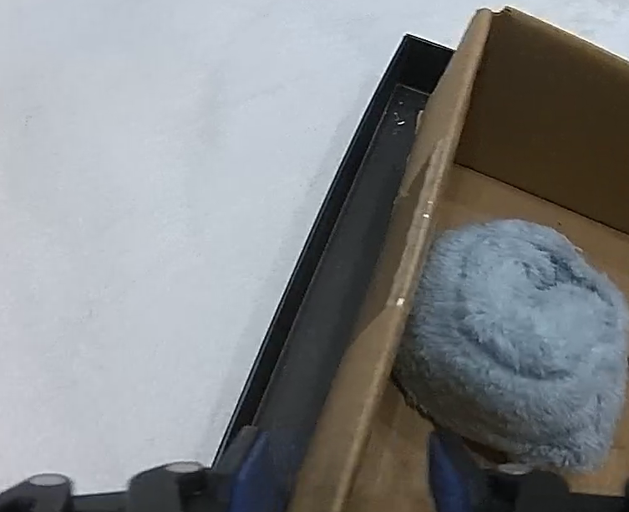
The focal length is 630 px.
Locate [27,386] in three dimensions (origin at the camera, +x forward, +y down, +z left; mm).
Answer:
(231, 52, 118)

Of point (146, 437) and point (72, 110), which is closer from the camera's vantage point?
point (146, 437)

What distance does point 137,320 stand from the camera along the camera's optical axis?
0.248 meters

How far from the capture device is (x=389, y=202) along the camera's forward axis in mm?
279

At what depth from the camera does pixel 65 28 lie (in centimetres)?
33.1

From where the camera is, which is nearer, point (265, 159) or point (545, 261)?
point (545, 261)

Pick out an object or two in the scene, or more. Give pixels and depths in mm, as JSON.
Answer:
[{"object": "fluffy blue ball", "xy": [516, 338], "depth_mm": 172}, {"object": "black tray", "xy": [324, 254], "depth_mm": 263}]

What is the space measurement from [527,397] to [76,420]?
0.168m

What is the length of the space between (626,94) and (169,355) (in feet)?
0.680

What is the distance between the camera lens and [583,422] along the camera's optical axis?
0.180m

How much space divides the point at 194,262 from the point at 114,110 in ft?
0.328

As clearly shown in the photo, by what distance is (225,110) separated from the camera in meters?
0.303

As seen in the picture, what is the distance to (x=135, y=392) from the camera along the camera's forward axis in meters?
0.234

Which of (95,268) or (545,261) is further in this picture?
(95,268)

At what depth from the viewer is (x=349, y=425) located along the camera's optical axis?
146mm

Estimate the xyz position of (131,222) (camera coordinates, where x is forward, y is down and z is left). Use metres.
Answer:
(0.270, -0.016, 0.082)

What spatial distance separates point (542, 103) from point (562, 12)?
0.179m

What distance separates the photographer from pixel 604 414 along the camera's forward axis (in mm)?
184
